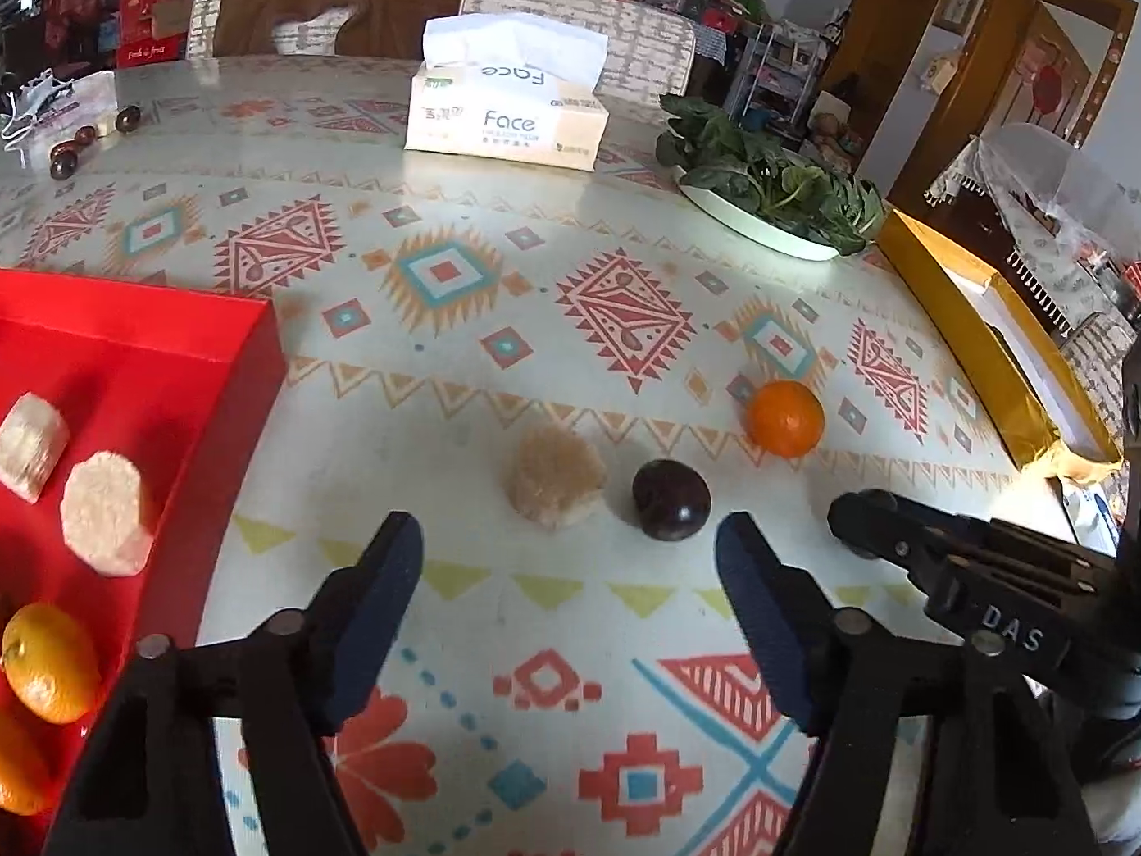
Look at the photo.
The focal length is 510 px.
Input: If the yellow box @ <973, 333> were dragged vertically to the bottom of the photo, would the bottom-left quarter contain it?
Output: no
Input: Panning which way, left or right, would be sensible if you want the yellow box @ <973, 333> centred in the shot?
Output: right
